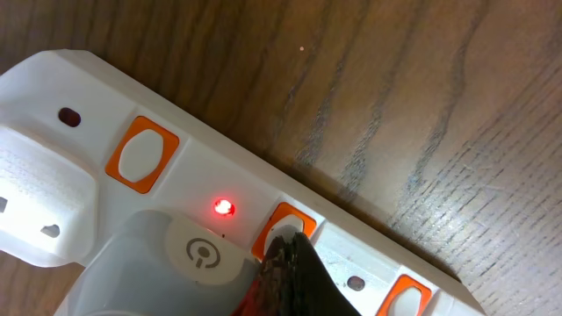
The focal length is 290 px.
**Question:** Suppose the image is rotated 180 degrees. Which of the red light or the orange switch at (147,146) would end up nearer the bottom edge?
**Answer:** the orange switch

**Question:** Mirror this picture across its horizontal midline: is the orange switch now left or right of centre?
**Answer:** left

